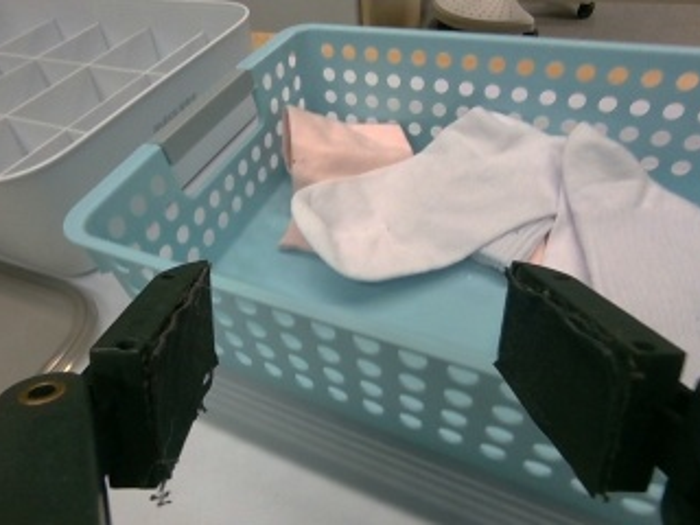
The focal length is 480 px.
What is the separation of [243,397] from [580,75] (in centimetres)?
23.7

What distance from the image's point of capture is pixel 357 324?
14.0 cm

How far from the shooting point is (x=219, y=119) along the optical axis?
0.250 meters

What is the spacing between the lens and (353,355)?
158mm

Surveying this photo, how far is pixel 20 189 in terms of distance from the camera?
8.63 inches

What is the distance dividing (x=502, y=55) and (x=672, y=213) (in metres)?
0.118

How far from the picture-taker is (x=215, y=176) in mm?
255

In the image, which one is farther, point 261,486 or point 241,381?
point 241,381

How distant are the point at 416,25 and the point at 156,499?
6.589ft

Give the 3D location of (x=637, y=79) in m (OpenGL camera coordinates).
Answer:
(0.145, 0.093, -0.250)

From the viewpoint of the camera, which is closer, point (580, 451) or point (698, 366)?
point (580, 451)

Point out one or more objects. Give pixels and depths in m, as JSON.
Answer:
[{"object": "pink sock", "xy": [342, 149], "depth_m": 0.285}, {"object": "light-blue perforated basket", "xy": [379, 362], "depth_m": 0.154}, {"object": "white divided organizer box", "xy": [18, 132], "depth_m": 0.313}]

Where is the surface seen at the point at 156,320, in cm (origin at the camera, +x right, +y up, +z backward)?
(-3.0, -0.9, -7.3)

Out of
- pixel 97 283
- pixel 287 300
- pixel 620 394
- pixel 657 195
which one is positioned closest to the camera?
pixel 620 394

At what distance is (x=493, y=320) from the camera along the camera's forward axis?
0.234m

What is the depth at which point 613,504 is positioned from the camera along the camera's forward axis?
0.161 m

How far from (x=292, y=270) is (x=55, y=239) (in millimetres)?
130

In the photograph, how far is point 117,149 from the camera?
25.7 cm
